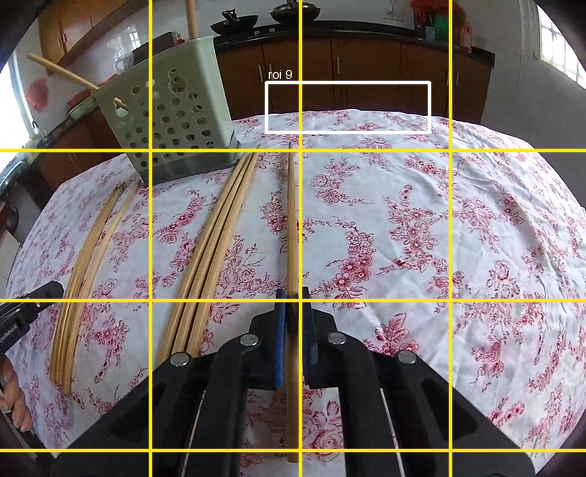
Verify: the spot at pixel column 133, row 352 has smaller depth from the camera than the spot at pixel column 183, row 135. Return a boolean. true
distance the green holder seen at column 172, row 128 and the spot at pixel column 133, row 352 approximately 19.4cm
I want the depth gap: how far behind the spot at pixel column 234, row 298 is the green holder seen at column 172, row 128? approximately 4.8cm
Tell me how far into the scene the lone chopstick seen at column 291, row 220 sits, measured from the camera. approximately 16.0cm
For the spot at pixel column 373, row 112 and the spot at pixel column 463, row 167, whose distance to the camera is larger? the spot at pixel column 373, row 112
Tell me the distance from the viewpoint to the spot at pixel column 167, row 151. approximately 19.7cm
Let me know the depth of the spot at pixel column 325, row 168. approximately 20.2cm
